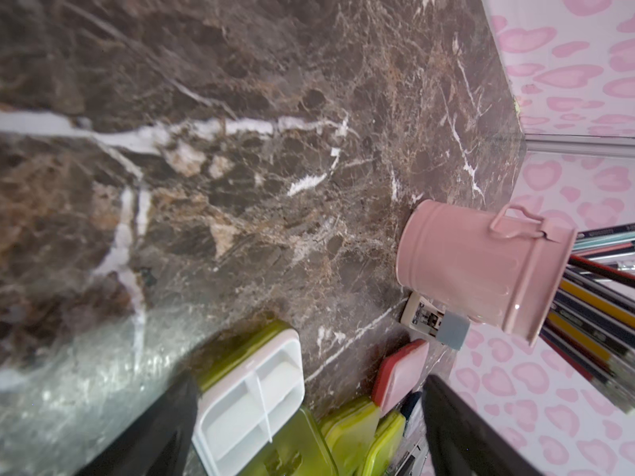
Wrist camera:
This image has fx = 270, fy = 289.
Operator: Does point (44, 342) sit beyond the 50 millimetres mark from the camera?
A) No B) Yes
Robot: B
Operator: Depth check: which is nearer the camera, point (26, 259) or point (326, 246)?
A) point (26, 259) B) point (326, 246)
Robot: A
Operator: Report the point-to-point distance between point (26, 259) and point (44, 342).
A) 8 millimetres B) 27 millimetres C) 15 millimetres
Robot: B
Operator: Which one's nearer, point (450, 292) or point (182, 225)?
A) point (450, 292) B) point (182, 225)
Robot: B
